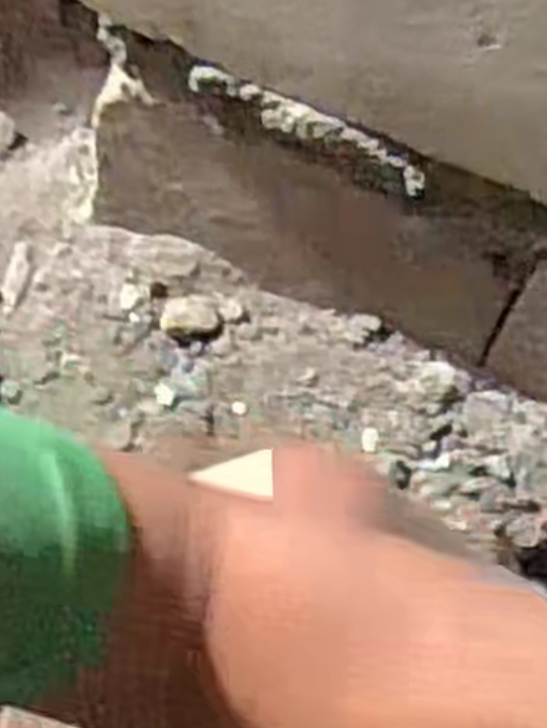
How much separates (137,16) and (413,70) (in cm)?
15.6

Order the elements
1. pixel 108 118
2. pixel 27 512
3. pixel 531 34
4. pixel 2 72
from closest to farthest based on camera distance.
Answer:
pixel 27 512 < pixel 531 34 < pixel 108 118 < pixel 2 72

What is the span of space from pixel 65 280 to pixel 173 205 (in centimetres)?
10.4

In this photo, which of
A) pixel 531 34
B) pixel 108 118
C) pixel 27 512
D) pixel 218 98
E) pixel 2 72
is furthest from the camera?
pixel 2 72

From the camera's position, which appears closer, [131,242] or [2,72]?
[131,242]

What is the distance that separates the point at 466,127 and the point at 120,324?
292 mm

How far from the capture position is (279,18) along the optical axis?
2.002 ft

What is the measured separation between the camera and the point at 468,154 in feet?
2.03

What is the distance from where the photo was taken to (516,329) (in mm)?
718

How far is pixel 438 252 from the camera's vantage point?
69.2cm

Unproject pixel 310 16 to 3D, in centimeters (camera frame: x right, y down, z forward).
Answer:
(1.7, -16.8, 60.1)

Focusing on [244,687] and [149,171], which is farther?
[149,171]

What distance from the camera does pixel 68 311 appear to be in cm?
81.4

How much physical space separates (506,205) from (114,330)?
28.7 centimetres

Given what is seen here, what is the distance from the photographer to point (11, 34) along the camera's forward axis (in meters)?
1.00

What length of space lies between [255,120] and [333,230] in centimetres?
8.7

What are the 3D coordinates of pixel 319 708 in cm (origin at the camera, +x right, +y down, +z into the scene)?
(1.3, 9.8, 32.7)

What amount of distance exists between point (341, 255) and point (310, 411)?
0.10 m

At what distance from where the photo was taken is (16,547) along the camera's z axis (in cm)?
29.6

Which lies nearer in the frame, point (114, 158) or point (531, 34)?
point (531, 34)

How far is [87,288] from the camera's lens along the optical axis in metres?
0.81

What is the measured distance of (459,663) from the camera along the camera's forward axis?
32.0 cm

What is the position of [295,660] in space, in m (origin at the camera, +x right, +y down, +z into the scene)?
(0.006, 0.085, 0.329)
